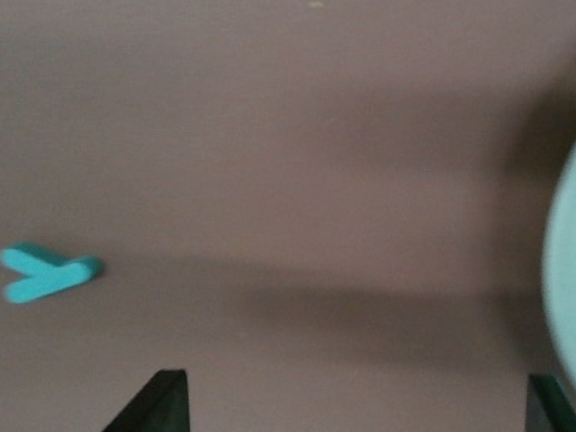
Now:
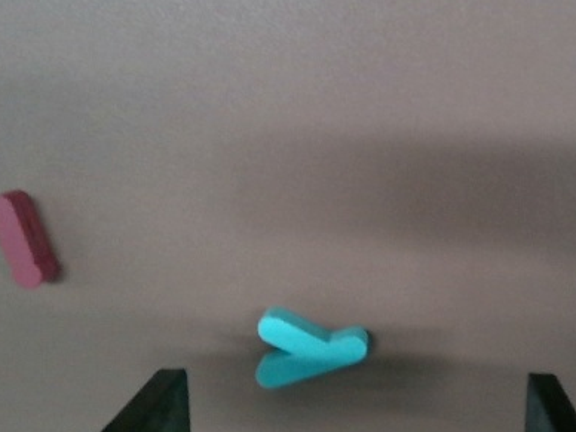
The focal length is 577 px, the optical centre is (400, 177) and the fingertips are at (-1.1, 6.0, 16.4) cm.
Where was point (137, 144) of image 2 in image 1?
out of view
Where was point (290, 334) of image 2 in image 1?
[28, 262]
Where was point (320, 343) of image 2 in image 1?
[52, 268]
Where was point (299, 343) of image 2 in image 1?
[37, 268]
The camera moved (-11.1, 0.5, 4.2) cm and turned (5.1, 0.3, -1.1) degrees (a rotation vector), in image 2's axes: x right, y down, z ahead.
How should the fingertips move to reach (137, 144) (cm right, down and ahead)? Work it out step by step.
Same point in image 1: out of view, so can't triangulate
Estimated depth ≈ 16.6 cm
Right of the camera = (x − centre x) × depth / focal length = (137 − 400) × 16.6 / 577 = -7.6 cm
Down from the camera = (y − centre y) × depth / focal length = (144 − 177) × 16.6 / 577 = -0.9 cm
Offset = (right, down, depth) − fingertips = (-7.6, -0.9, 16.6) − (-1.1, 6.0, 16.4) = (-6.5, -6.9, 0.2) cm
Between the fingers? no
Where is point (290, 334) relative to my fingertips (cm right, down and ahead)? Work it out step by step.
Same point in image 1: (28, 262)
Lens distortion: small
Without the rotation = (28, 262) rotated by (-5.1, -0.3, 1.1) degrees = (15, 308)
Parallax in x = 15 − 290 = -275 px
Pixels from centre = 15 − 400 = -385 px
Depth = (focal length × move right − pixels from centre × move ahead) / parallax = (577 × (-11.1) − (-385) × 4.2) / (-275) = (-6404.7 − (-1617)) / (-275) = -4787.7 / (-275) = 17.4 cm
Right of the camera = (x − centre x) × depth / focal length = (290 − 400) × 17.4 / 577 = -3.3 cm
Down from the camera = (y − centre y) × depth / focal length = (334 − 177) × 17.4 / 577 = 4.7 cm
Offset = (right, down, depth) − fingertips = (-3.3, 4.7, 17.4) − (-1.1, 6.0, 16.4) = (-2.2, -1.3, 1.0) cm
Between the fingers? maybe
